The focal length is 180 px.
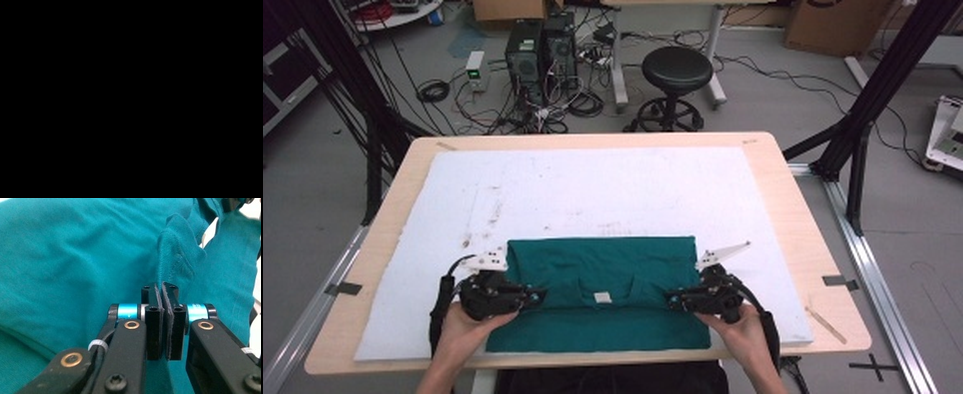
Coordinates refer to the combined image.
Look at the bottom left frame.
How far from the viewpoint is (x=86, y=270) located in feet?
0.466

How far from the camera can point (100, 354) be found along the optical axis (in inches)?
2.62

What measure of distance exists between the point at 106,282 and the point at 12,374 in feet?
0.273

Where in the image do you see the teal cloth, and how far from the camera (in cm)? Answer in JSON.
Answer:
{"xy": [51, 259], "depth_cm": 13.6}

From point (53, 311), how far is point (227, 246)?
224mm

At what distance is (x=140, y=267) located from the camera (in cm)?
16.8

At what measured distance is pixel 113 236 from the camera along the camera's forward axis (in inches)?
6.75

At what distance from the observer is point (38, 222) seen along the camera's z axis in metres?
0.140

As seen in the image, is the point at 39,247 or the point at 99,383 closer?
the point at 99,383

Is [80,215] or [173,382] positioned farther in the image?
[80,215]

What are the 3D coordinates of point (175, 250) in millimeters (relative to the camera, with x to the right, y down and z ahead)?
(39, -39, 150)

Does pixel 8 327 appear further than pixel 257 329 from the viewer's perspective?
No

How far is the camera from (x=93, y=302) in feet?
0.442

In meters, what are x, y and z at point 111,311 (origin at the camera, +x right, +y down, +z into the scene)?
(-0.010, 0.008, 0.092)

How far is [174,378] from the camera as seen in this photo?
0.379 feet

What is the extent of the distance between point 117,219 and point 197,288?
107mm

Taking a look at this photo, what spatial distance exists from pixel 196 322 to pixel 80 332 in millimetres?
80

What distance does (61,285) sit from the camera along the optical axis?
0.133 metres
